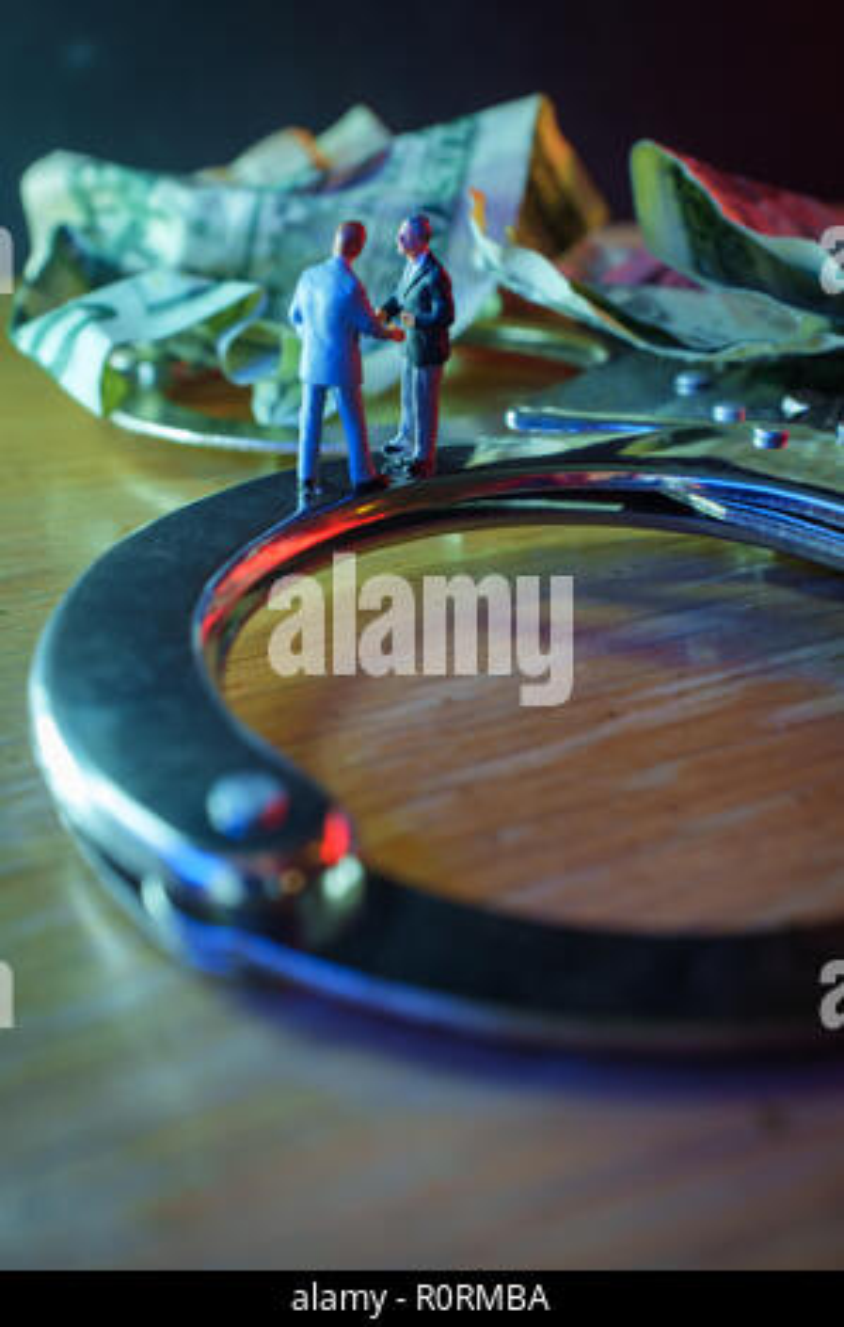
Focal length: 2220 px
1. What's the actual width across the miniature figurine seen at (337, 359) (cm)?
Roughly 0.8 centimetres.
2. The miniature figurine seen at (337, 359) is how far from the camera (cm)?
The depth is 16.5 centimetres.
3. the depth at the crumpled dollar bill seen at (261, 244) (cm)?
Close to 24.1 centimetres.
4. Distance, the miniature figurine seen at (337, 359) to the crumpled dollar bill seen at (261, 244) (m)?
Around 0.080 metres.
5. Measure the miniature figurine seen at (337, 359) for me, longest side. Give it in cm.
2.0 centimetres.
